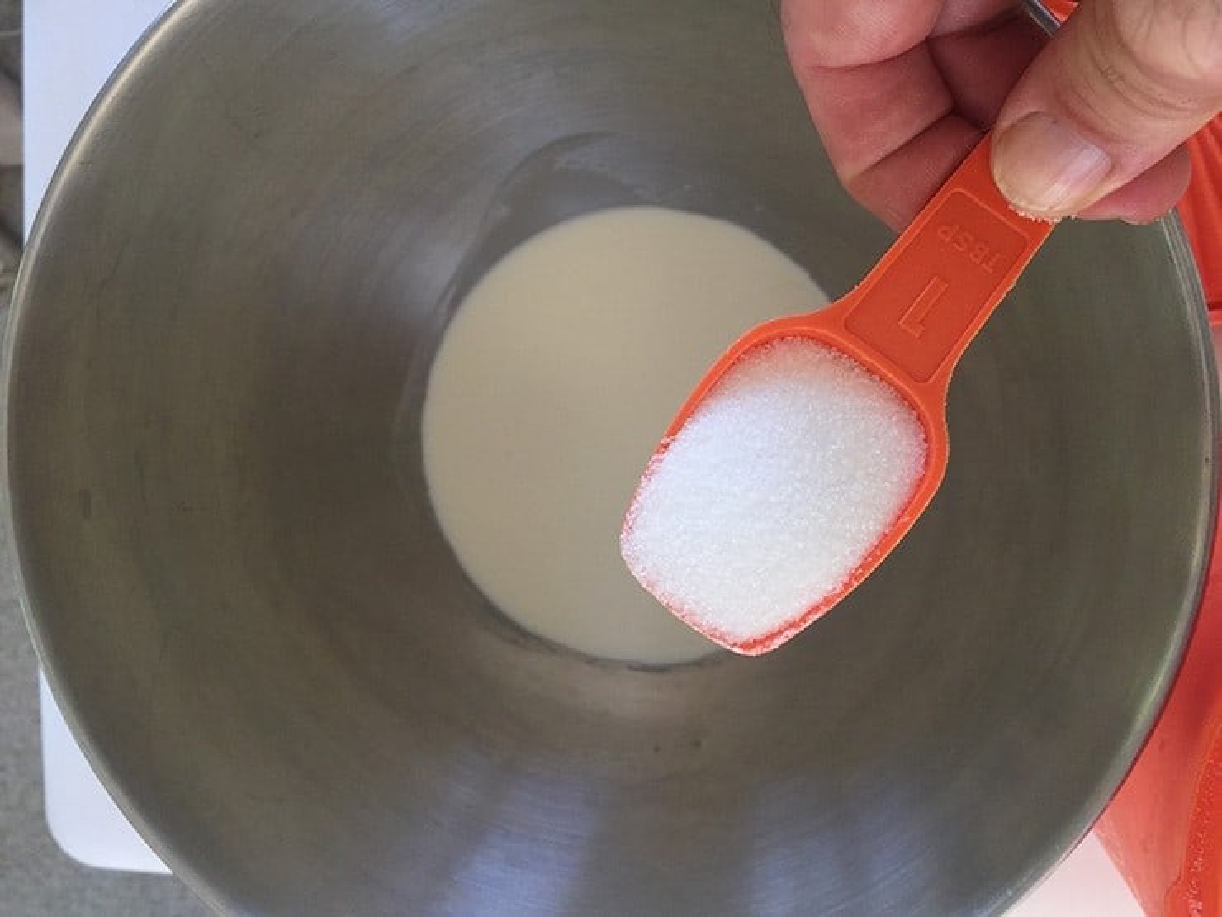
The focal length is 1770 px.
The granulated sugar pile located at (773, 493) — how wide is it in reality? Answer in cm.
Probably around 3.3 centimeters.
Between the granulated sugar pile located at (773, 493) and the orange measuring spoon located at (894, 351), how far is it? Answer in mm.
About 27 millimeters apart.
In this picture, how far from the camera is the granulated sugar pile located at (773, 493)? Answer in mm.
Somewhere near 263 millimeters.
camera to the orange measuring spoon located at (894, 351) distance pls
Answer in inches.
10.2 inches, roughly.
